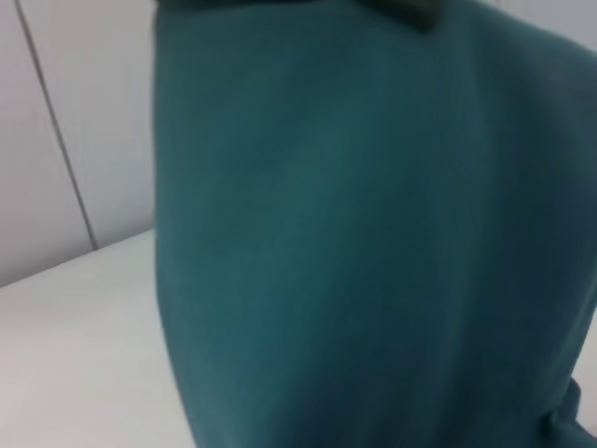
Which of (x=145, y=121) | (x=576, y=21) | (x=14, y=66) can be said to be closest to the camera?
(x=14, y=66)

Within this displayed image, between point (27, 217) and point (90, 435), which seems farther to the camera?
point (27, 217)

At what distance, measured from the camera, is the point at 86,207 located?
612 millimetres

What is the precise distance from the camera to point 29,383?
398 mm

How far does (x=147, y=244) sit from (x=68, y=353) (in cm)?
19.6

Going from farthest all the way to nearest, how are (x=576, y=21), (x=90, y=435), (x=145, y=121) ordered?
(x=576, y=21), (x=145, y=121), (x=90, y=435)

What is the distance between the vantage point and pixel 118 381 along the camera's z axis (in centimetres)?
38.6

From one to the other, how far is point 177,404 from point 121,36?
0.40 m

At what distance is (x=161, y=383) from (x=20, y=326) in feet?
0.57

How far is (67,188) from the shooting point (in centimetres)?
59.4

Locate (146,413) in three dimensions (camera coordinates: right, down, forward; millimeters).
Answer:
(-96, 116, 350)

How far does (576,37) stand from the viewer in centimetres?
91.0

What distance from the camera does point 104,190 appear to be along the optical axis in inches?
24.36

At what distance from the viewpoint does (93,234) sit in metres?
0.63

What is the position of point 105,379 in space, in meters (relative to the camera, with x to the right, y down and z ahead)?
(-0.135, 0.105, 0.390)

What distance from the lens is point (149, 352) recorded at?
0.41 m

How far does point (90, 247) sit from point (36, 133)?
0.14 metres

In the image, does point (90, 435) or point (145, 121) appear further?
point (145, 121)

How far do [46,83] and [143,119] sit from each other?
10.5 cm

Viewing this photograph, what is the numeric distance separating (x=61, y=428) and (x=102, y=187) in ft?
1.06

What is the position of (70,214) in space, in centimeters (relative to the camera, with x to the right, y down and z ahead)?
(-24.7, -1.2, 60.2)

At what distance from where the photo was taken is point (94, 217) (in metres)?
0.62
